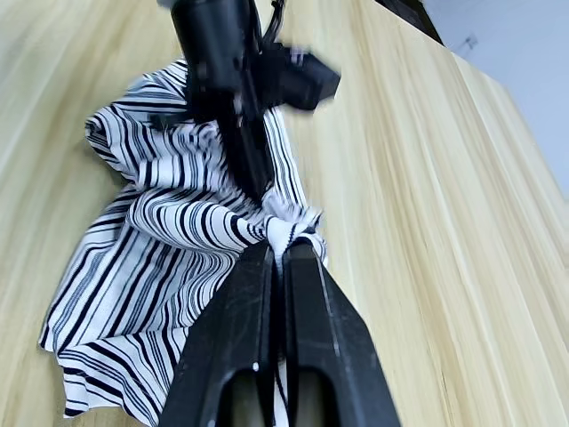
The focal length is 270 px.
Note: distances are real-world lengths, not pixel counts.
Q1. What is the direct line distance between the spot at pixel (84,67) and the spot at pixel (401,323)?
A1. 411 mm

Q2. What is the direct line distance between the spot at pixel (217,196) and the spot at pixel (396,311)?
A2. 231 mm

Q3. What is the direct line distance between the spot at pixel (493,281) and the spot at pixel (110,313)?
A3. 489 mm

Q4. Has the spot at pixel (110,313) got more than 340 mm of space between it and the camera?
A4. no

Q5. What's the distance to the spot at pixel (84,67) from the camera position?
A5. 255 mm

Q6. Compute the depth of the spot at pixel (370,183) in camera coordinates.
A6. 372 mm

